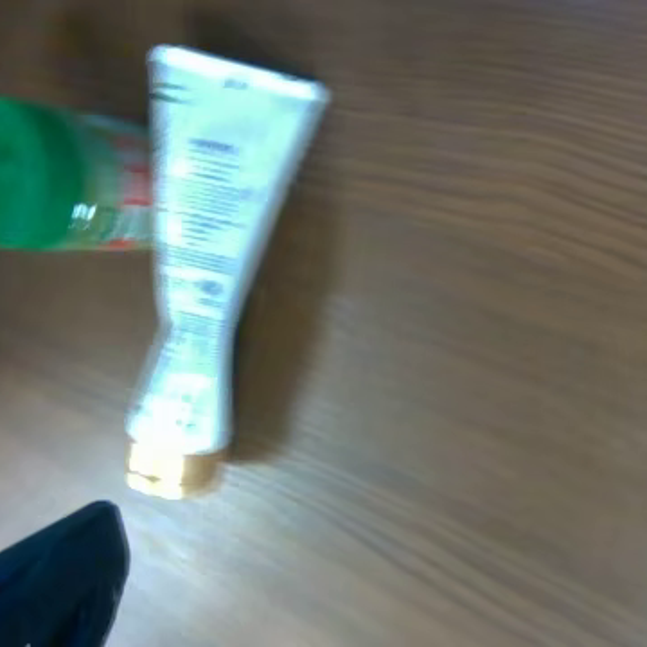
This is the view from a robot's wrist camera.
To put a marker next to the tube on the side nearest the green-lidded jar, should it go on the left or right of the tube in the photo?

Left

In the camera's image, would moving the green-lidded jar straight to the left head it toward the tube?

No

